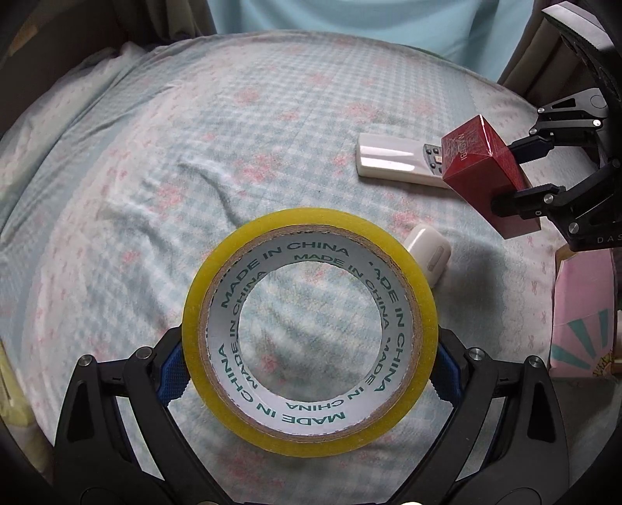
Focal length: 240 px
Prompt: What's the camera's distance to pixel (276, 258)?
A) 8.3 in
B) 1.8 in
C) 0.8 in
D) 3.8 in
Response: D) 3.8 in

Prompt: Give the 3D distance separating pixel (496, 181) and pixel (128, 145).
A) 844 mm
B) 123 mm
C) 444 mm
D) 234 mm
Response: C) 444 mm

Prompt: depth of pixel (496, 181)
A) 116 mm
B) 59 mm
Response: A) 116 mm

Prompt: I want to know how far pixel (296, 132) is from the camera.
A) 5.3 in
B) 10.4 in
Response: B) 10.4 in

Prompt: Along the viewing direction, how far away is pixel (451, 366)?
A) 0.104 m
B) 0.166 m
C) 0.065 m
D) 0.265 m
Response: C) 0.065 m

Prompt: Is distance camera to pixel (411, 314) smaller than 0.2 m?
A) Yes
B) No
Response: A) Yes

